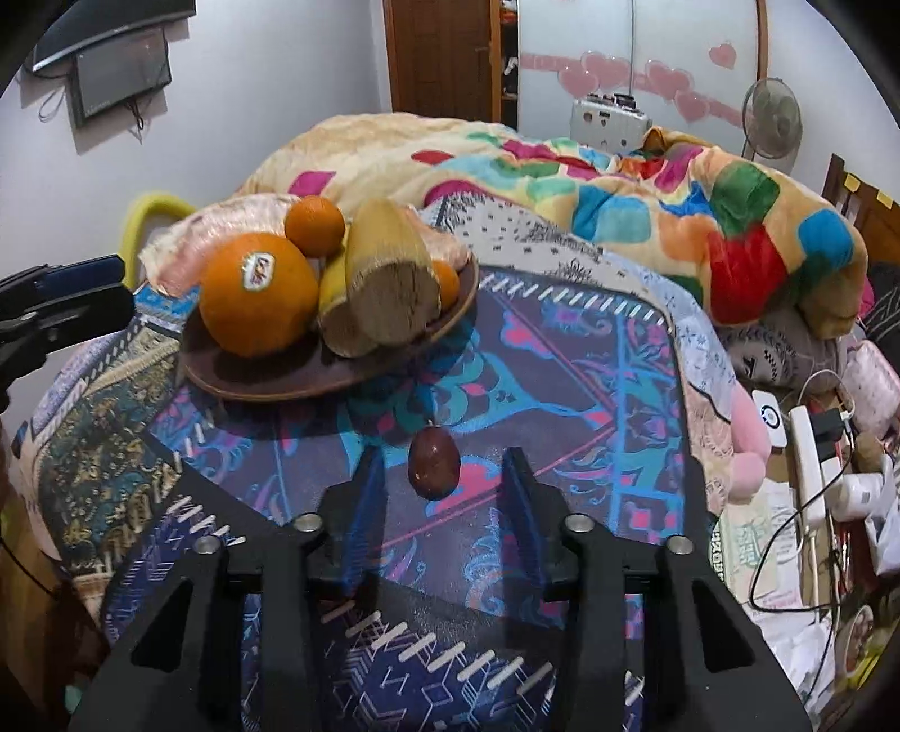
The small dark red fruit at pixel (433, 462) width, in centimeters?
2.0 centimeters
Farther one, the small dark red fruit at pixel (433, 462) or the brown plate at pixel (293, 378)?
The brown plate
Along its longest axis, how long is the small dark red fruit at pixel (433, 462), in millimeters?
30 millimeters
